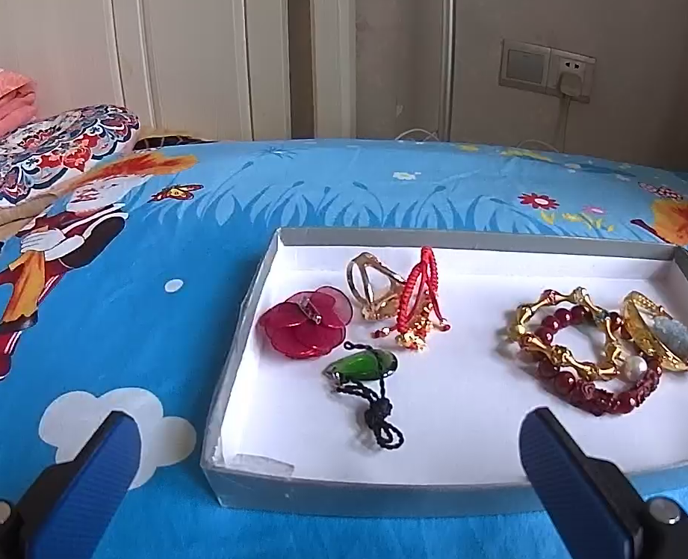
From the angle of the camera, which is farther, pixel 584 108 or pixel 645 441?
pixel 584 108

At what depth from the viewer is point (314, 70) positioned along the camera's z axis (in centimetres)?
76.2

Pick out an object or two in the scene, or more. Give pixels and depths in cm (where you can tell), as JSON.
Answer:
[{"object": "white headboard", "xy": [153, 19], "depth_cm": 77.4}, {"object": "red flower brooch", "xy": [304, 320], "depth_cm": 22.7}, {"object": "shallow grey tray", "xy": [362, 498], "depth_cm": 15.3}, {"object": "patterned cushion", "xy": [41, 161], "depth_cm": 55.7}, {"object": "black cord", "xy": [360, 368]}]

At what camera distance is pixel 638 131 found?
2.345ft

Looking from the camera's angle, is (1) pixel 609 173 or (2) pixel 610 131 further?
(2) pixel 610 131

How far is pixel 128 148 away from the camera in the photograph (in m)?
0.667

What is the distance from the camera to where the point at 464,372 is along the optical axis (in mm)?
227

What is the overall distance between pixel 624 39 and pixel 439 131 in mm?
403

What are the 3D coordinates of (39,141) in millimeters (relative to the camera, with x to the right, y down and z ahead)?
(-508, -234, 625)

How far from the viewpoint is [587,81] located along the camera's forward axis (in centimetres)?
69.7

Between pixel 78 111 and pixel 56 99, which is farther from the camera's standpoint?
pixel 56 99

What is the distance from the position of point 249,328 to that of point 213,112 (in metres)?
0.775

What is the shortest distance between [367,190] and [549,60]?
552mm

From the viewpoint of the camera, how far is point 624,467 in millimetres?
174

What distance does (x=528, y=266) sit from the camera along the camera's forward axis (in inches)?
11.23

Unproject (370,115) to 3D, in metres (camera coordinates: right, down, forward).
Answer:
(0.053, -0.314, 0.846)

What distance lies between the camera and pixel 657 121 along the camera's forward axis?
2.268ft
